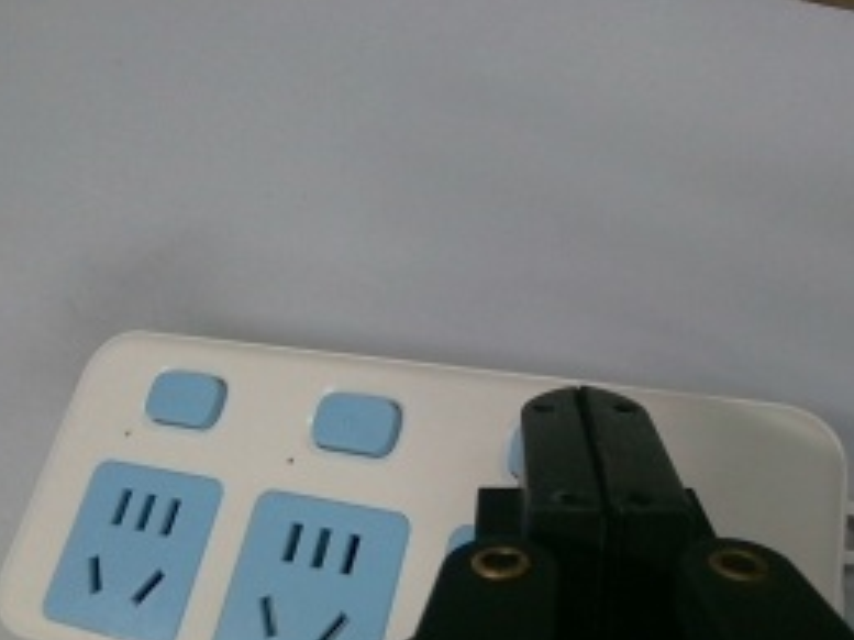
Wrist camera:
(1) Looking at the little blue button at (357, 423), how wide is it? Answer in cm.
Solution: about 1.2 centimetres
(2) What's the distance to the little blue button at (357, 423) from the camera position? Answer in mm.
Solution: about 143 millimetres
